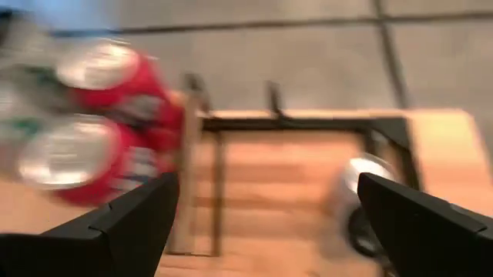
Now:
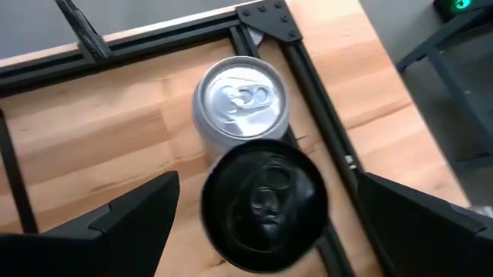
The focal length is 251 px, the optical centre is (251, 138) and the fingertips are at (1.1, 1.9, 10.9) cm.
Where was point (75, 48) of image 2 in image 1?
[268, 115]
